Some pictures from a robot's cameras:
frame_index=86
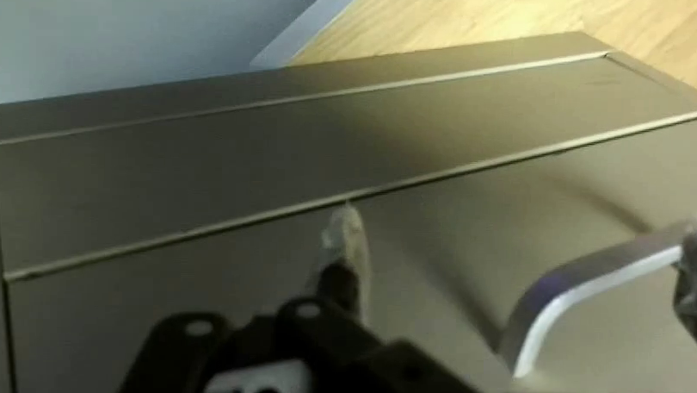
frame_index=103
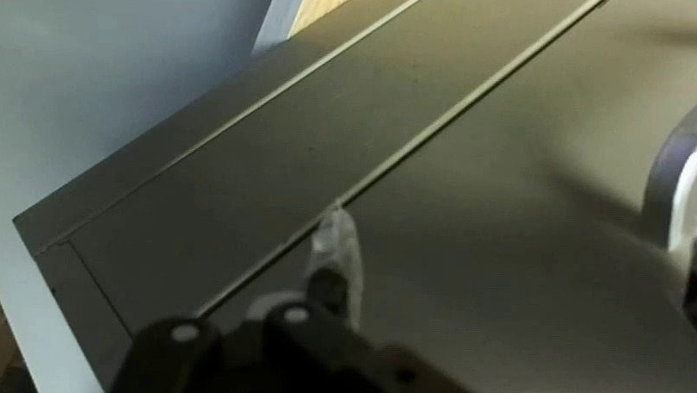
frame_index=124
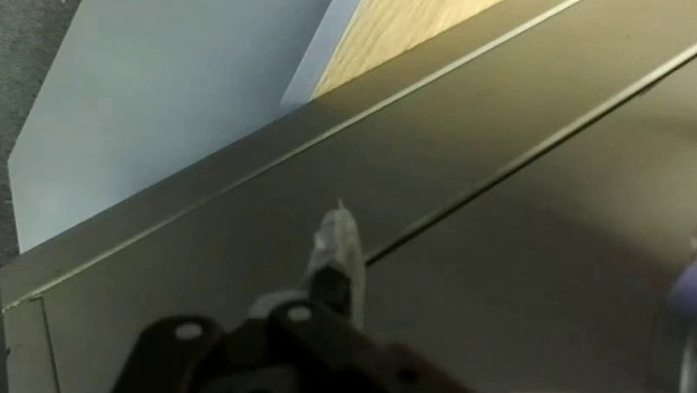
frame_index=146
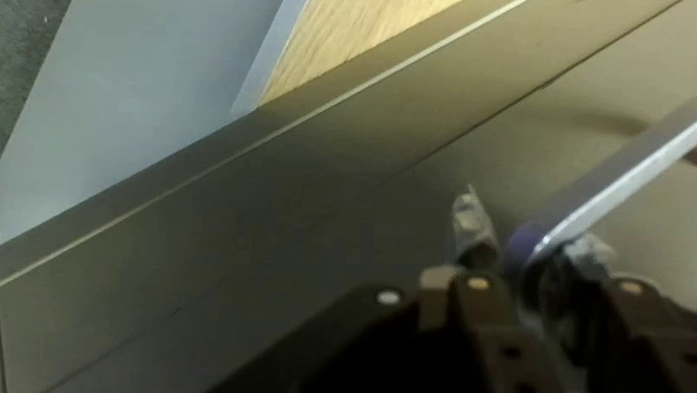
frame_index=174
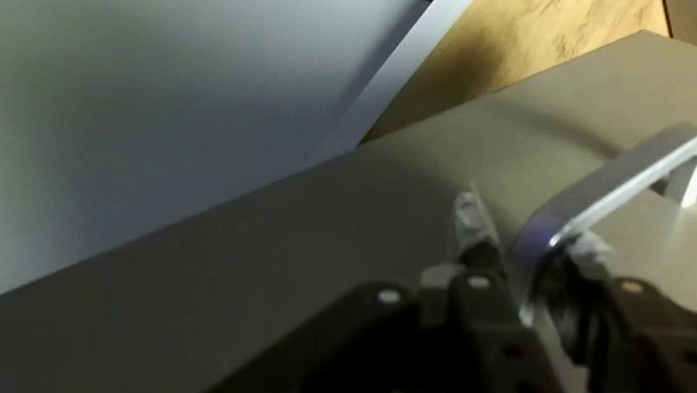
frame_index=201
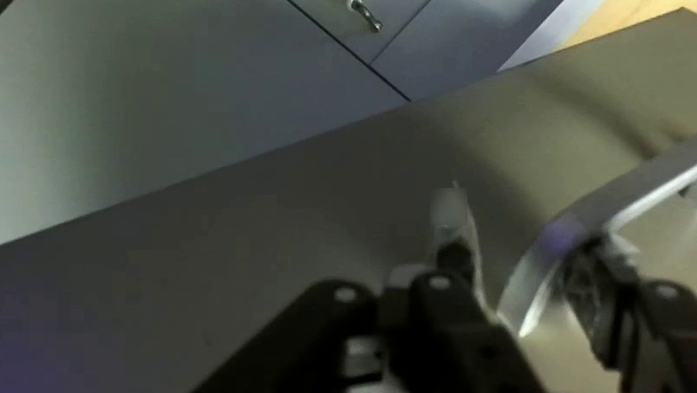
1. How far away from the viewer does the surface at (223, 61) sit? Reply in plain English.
Measured from the camera, the surface at (223, 61) is 27.5 inches away.
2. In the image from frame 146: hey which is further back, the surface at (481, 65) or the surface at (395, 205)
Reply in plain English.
Checking the surface at (481, 65) against the surface at (395, 205), the farther from the camera turns out to be the surface at (481, 65).
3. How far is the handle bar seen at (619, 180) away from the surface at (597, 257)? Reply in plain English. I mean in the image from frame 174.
The Euclidean distance from the handle bar seen at (619, 180) to the surface at (597, 257) measures 1.2 inches.
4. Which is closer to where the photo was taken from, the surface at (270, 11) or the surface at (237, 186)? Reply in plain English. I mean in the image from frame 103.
Looking at the surface at (270, 11) and the surface at (237, 186), the camera sits closer to the surface at (237, 186).
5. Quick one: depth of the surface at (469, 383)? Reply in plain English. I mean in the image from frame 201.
In camera coordinates, the surface at (469, 383) has a depth of 3.5 inches.
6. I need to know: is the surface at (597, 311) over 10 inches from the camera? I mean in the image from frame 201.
Nope.
